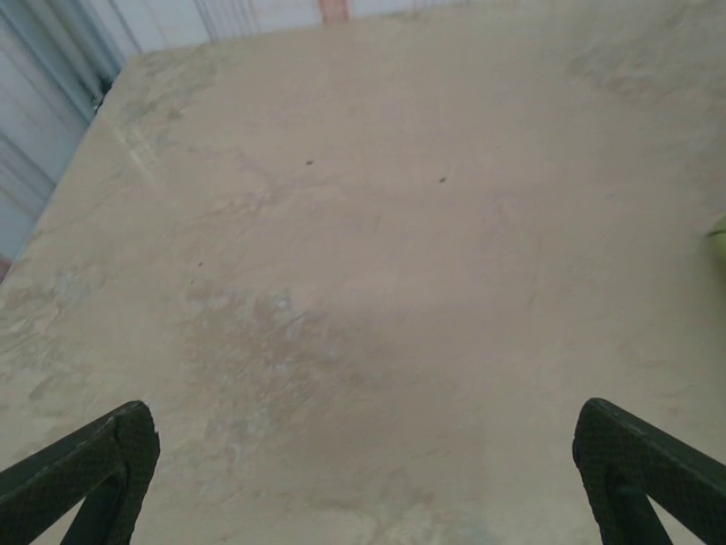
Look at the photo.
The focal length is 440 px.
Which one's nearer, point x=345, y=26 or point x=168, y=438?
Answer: point x=168, y=438
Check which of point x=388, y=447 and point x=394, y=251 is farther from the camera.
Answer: point x=394, y=251
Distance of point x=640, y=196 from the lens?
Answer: 28.2 centimeters
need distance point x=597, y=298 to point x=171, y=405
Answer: 24.9 centimeters
